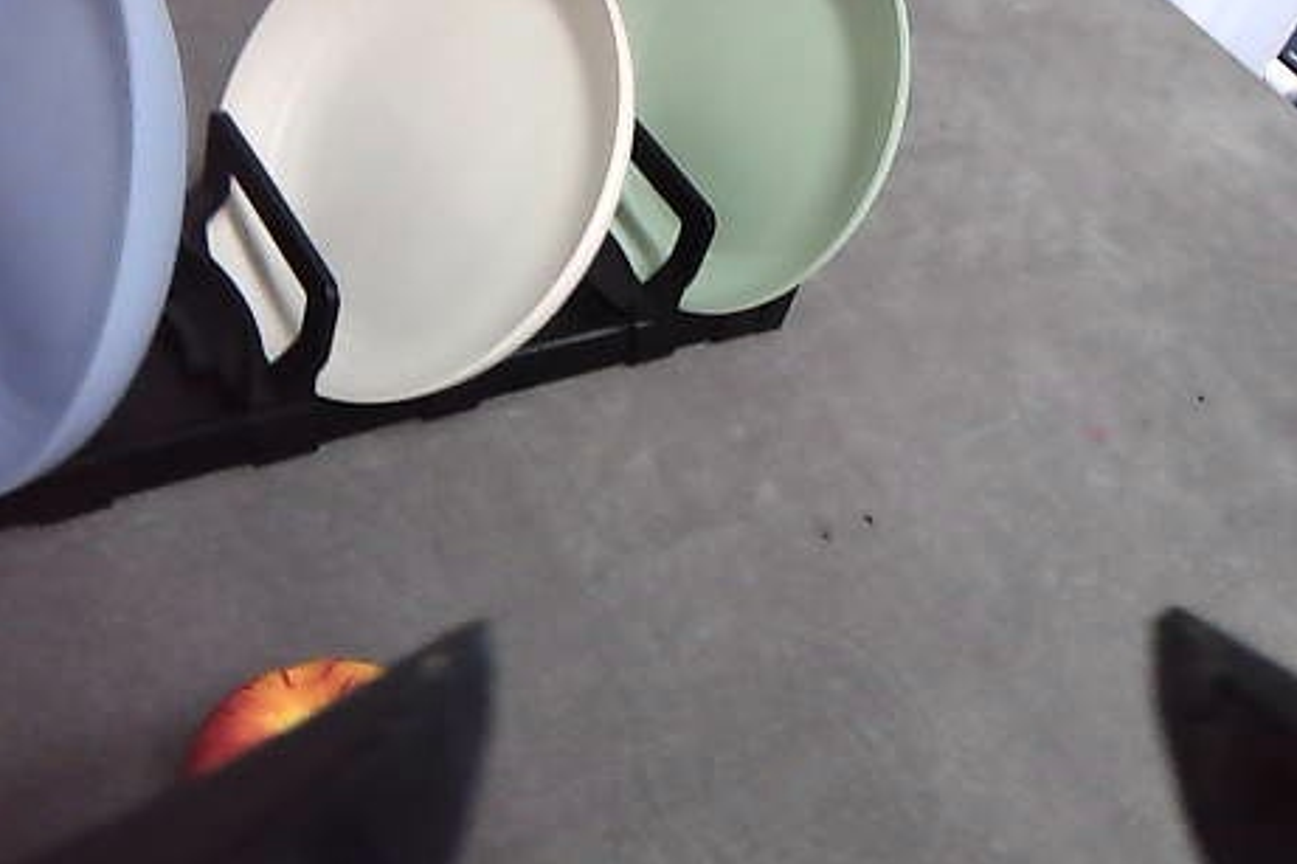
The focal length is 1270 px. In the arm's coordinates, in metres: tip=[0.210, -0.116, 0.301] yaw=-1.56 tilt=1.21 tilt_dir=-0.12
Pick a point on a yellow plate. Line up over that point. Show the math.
Yellow plate: pixel (426, 142)
Going straight down, the gripper lands: below the picture
Gap right in the picture ≈ -0.099 m
Gap up in the picture ≈ 0.360 m
Picture right, in the arm's axes = (cos(yaw), sin(yaw)) = (cos(-1.56), sin(-1.56)) = (0.011, -1.000)
Picture up, in the arm's axes = (-sin(yaw), cos(yaw)) = (1.000, 0.011)
Move = gap right * picture right + gap up * picture up = -0.099 * (0.011, -1.000) + 0.360 * (1.000, 0.011) = (0.359, 0.103) m
New position = tip + move = (0.210, -0.116) + (0.359, 0.103) = (0.569, -0.013) m
Distance to move = sqrt(0.359^2 + 0.103^2) = 0.373 m
Lined up before the move (within 0.02 m)? 0.373 >= 0.02, so no
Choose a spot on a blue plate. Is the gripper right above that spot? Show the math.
Blue plate: pixel (18, 144)
Going straight down, the gripper lands: below the picture
Gap right in the picture ≈ -0.219 m
Gap up in the picture ≈ 0.296 m
Picture right, in the arm's axes = (cos(yaw), sin(yaw)) = (cos(-1.56), sin(-1.56)) = (0.011, -1.000)
Picture up, in the arm's axes = (-sin(yaw), cos(yaw)) = (1.000, 0.011)
Move = gap right * picture right + gap up * picture up = -0.219 * (0.011, -1.000) + 0.296 * (1.000, 0.011) = (0.294, 0.222) m
New position = tip + move = (0.210, -0.116) + (0.294, 0.222) = (0.504, 0.106) m
Distance to move = sqrt(0.294^2 + 0.222^2) = 0.368 m
Lined up (within 0.02 m)? 0.368 >= 0.02, so no
